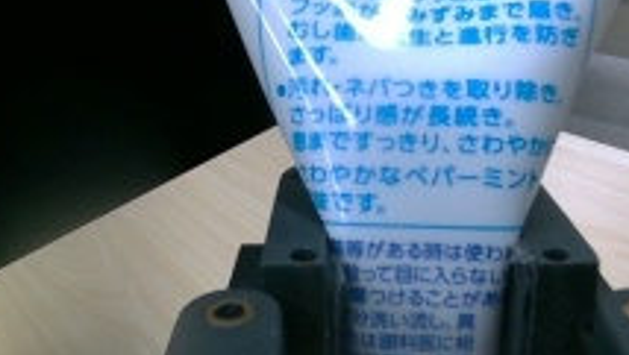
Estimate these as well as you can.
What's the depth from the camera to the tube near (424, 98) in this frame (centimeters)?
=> I'd say 7.8 cm.
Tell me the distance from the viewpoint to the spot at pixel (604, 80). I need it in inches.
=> Close to 64.7 in.
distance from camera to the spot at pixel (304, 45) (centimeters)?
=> Its depth is about 8.1 cm.
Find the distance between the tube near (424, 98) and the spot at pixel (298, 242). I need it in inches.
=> Roughly 0.9 in.
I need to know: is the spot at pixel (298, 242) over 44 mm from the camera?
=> yes
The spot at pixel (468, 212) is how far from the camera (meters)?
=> I'd say 0.081 m.
